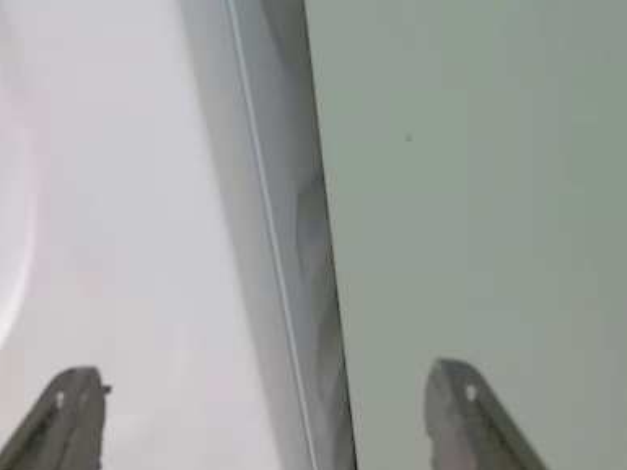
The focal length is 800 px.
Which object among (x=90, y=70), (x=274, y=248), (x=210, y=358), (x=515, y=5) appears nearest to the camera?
(x=515, y=5)

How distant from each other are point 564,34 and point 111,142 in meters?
0.161

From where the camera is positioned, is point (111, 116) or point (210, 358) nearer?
point (111, 116)

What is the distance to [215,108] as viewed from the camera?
0.285m

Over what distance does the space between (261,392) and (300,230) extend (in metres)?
0.088

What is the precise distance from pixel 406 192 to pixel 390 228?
0.058 feet

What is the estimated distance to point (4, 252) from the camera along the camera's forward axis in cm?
35.3

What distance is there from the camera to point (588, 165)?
0.279 meters

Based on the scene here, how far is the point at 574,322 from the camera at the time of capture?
1.055 ft

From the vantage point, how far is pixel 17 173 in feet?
1.060

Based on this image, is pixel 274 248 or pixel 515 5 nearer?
pixel 515 5

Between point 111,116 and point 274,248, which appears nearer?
point 111,116

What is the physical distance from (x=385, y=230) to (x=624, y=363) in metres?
0.116

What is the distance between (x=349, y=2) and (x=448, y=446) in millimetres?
192

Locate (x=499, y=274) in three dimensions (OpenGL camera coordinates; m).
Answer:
(0.071, -0.016, -0.311)

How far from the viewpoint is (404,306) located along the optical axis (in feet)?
1.075

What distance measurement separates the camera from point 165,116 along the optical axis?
28.4 cm

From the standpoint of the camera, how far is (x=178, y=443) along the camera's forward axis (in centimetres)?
40.1

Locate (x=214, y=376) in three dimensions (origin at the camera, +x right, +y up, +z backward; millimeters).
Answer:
(-46, -68, -366)

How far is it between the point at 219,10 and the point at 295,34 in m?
0.031

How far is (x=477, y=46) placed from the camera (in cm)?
25.8

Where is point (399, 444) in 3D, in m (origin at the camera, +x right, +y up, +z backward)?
(0.041, -0.102, -0.380)

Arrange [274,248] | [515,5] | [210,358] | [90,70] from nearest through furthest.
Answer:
[515,5] → [90,70] → [274,248] → [210,358]
